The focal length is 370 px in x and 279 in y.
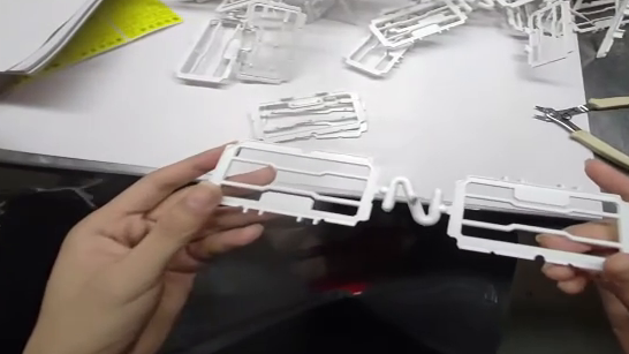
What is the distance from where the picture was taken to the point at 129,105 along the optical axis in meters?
0.324

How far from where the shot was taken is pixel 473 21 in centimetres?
31.4

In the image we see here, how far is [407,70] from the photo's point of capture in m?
0.308

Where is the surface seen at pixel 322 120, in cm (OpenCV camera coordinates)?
(0.5, -6.0, 30.8)

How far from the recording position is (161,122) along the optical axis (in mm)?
320

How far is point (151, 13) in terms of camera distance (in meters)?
0.338

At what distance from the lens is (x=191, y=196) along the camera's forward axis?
21.5 centimetres

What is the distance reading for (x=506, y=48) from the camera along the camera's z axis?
30.8cm

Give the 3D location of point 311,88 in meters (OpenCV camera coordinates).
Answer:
(-0.005, -0.098, 0.310)

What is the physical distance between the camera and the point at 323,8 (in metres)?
0.316

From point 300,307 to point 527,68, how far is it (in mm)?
433

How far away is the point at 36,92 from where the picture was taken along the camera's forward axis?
33.5 cm

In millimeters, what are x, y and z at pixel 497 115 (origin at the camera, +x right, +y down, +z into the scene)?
(161, -66, 299)
